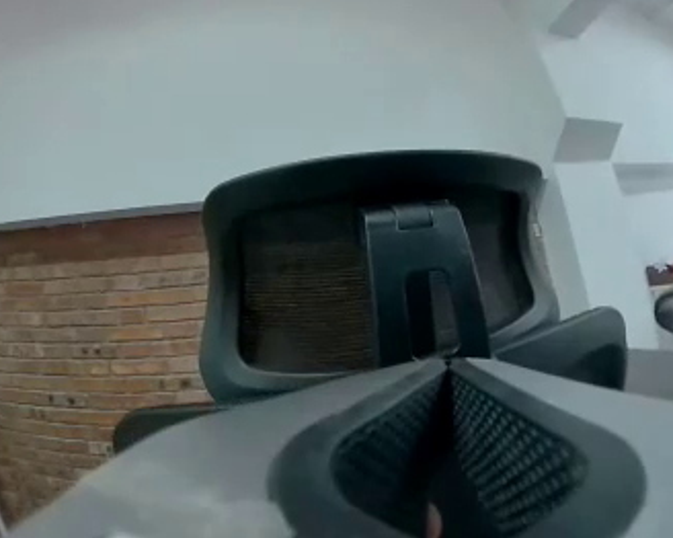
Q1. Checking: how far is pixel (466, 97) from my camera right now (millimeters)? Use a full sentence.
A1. Measured from the camera, pixel (466, 97) is 1107 millimeters away.

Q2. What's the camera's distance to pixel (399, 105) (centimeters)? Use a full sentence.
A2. Pixel (399, 105) appears at a camera distance of 110.1 centimeters.

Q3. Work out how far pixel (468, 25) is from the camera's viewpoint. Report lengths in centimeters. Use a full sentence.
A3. Pixel (468, 25) appears at a camera distance of 111.6 centimeters.

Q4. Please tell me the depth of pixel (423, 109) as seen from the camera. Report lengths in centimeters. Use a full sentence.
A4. Pixel (423, 109) lies at roughly 110.3 centimeters from the camera.

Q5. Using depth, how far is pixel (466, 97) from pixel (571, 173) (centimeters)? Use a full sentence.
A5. Pixel (466, 97) and pixel (571, 173) sit about 60.4 centimeters from each other.

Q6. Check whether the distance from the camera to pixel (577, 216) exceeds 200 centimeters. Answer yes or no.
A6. No.

